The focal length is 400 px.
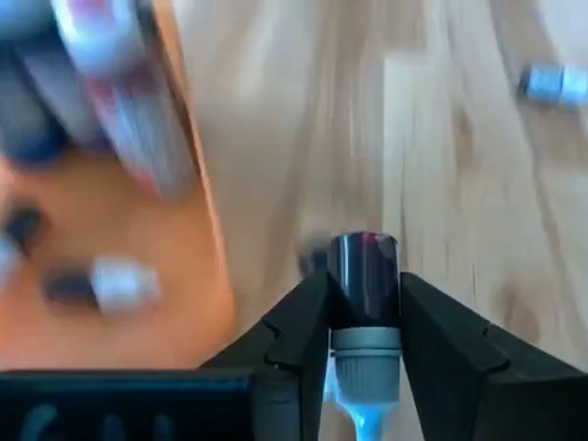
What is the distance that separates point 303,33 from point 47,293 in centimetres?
25.0

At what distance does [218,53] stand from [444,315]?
0.283m

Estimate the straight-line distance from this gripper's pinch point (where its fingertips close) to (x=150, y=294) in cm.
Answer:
12.8

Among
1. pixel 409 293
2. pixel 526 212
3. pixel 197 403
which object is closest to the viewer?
pixel 197 403

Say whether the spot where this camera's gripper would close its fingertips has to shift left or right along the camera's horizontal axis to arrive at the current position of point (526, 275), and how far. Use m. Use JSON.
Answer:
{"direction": "right", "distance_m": 0.098}

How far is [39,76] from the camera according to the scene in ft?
0.647

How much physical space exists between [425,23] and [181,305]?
0.951 ft

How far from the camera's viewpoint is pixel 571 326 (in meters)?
0.175

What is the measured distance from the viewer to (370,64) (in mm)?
292

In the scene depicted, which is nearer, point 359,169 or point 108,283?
point 108,283

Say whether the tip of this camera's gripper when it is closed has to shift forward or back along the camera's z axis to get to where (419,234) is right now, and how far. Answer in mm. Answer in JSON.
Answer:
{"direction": "forward", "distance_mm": 100}

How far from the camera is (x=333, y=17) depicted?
0.328m

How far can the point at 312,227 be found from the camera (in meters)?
0.214

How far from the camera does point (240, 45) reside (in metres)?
0.308

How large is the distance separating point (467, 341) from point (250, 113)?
0.228 meters

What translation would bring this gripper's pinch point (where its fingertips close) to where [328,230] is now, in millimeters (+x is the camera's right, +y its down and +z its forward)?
(-2, -15, 104)

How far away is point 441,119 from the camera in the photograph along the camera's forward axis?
256 millimetres

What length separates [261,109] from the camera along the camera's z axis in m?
0.268

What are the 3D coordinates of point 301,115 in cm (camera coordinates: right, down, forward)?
(0.6, -6.9, 26.3)

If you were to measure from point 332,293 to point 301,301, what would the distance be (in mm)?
16

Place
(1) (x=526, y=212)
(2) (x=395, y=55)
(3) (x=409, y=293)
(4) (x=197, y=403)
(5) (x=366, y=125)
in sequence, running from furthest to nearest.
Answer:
(2) (x=395, y=55) → (5) (x=366, y=125) → (1) (x=526, y=212) → (3) (x=409, y=293) → (4) (x=197, y=403)

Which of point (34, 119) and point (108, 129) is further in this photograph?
point (34, 119)

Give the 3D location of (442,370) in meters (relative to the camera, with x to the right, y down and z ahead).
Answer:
(0.028, 0.028, 0.072)

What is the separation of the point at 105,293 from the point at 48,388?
0.562 ft

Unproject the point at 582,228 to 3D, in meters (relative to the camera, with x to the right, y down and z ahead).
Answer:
(0.160, 0.004, 0.204)

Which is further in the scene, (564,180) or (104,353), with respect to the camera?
(564,180)

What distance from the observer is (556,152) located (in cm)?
23.6
